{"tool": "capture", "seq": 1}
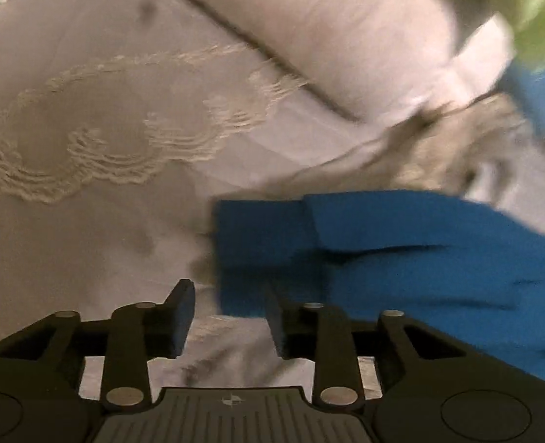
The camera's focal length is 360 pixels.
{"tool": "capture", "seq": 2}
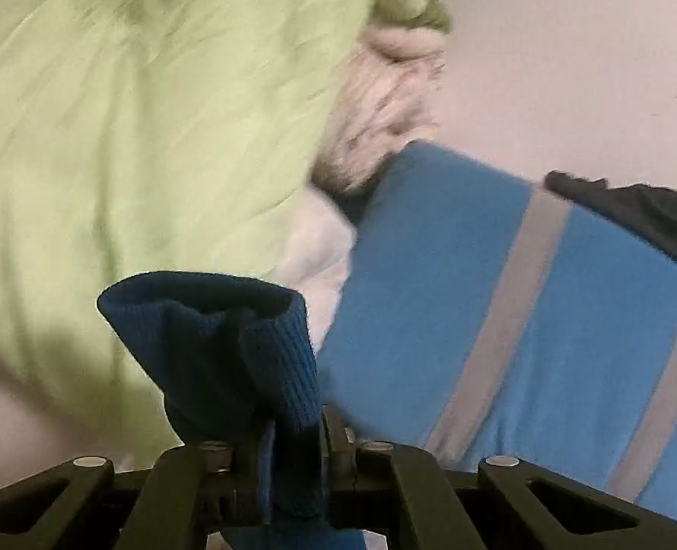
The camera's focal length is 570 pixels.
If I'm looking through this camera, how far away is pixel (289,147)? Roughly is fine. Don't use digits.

thirteen inches

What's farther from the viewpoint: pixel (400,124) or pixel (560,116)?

pixel (560,116)

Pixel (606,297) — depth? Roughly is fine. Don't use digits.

twenty-one inches

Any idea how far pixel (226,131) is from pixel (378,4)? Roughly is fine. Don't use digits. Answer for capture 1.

six inches

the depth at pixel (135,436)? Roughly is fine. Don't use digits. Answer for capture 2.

eleven inches

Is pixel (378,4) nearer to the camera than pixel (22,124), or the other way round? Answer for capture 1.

pixel (22,124)

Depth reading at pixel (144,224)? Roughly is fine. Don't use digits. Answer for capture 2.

eleven inches

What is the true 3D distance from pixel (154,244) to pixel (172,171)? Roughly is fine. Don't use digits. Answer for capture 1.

two inches

